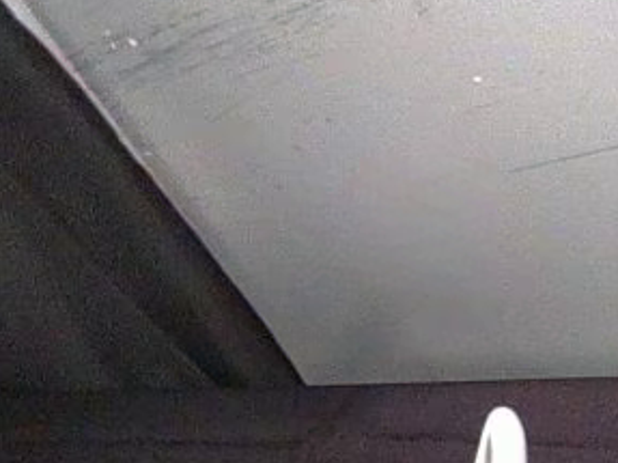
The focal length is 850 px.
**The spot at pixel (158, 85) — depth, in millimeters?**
882 mm

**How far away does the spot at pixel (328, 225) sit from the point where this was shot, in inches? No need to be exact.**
35 in

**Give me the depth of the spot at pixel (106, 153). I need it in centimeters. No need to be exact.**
92 cm

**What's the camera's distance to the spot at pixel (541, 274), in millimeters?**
804 mm

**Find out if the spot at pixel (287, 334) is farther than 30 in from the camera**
yes

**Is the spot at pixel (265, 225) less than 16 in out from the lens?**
no

